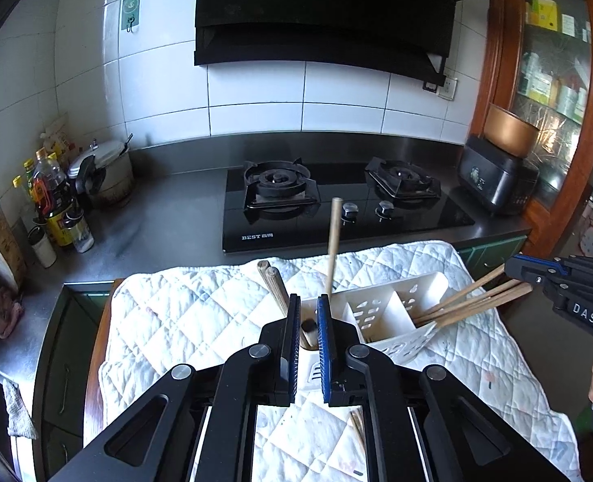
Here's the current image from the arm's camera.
Say which is nearer to the lens: the pot seen at <106, 174> or the surface at <249, 105>. The pot seen at <106, 174>
Which lies at the greater depth: the white slotted utensil holder seen at <391, 314> or the white quilted cloth seen at <208, 325>? The white quilted cloth
Give me the direct distance from the white quilted cloth seen at <208, 325> to the black two-burner gas hob seen at <299, 221>. 347 mm
Figure out whether the surface at <301, 407> or the black appliance seen at <495, 183> is nearer the camera. The surface at <301, 407>
From where the camera stands, is the surface at <157, 215> or the surface at <366, 75> closer? The surface at <157, 215>
